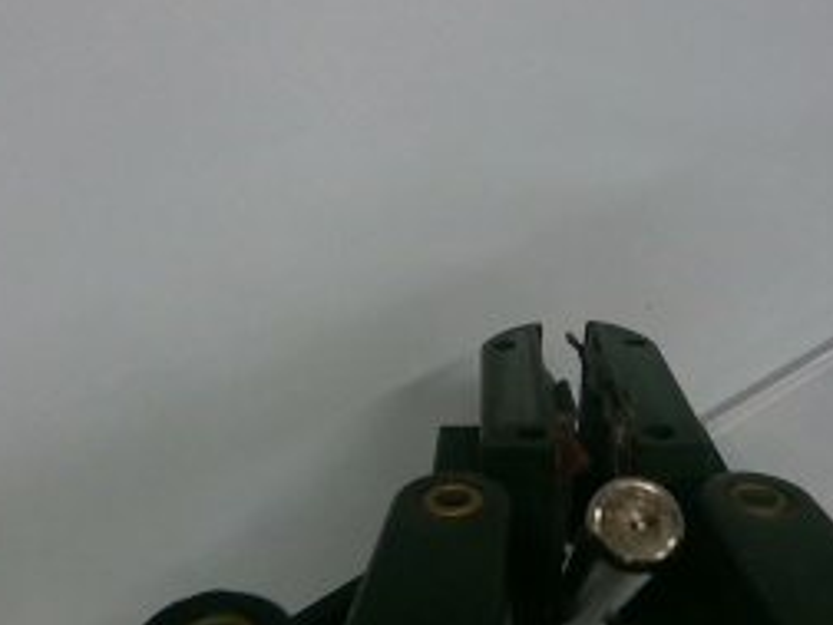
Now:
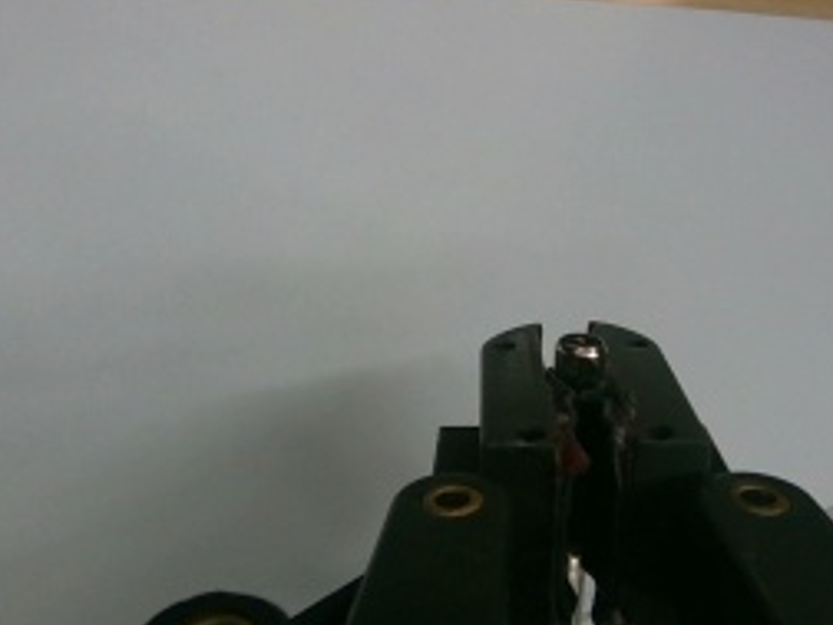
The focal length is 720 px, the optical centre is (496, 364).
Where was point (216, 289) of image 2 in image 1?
[192, 212]
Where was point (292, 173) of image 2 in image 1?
[248, 79]
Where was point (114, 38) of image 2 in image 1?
[64, 7]
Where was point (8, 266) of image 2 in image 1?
[9, 244]
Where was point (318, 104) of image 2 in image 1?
[265, 1]
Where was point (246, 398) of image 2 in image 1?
[234, 307]
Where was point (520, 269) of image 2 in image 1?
[505, 101]
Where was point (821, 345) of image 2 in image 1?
out of view
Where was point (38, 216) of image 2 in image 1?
[26, 193]
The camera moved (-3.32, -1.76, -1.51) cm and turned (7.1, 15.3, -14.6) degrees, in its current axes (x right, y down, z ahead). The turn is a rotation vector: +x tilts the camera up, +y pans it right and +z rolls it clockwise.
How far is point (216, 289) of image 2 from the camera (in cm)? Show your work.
Same point in image 1: (192, 212)
Lens distortion: small
Corrected for the turn = (192, 212) rotated by (-7.1, -15.3, 14.6) degrees = (-8, 179)
Parallax in x = -8 - 216 = -224 px
Pixels from centre = -8 - 496 = -504 px
Depth = (focal length * move right - pixels from centre * move ahead) / parallax = (720 * (-3.32) - (-504) * (-1.51)) / (-224) = (-2390.4 - 761.04) / (-224) = -3151.44 / (-224) = 14.1 cm
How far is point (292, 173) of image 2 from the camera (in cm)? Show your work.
Same point in image 1: (248, 79)
Lens distortion: small
Corrected for the turn = (248, 79) rotated by (-7.1, -15.3, 14.6) degrees = (106, 68)
Parallax in x = 106 - 292 = -186 px
Pixels from centre = 106 - 496 = -390 px
Depth = (focal length * move right - pixels from centre * move ahead) / parallax = (720 * (-3.32) - (-390) * (-1.51)) / (-186) = (-2390.4 - 588.9) / (-186) = -2979.3 / (-186) = 16.0 cm
